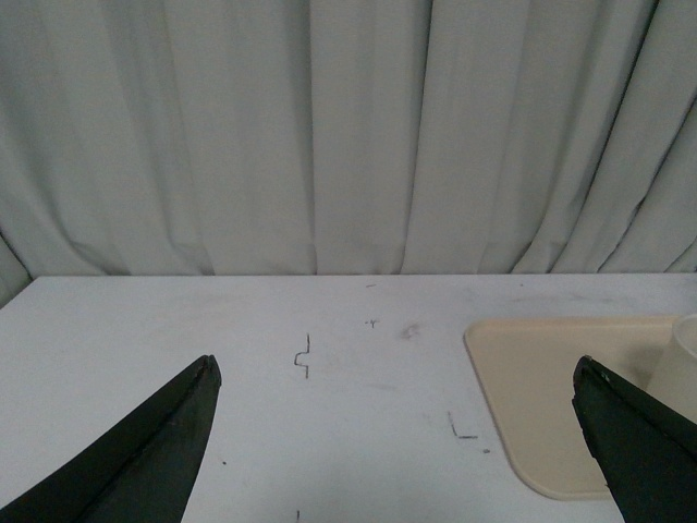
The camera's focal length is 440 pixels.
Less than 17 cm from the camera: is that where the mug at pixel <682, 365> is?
no
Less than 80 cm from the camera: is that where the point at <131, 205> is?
yes
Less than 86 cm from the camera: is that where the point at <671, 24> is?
yes
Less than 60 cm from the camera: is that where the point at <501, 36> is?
yes
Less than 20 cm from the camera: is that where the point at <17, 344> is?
no
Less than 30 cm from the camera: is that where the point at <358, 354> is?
no
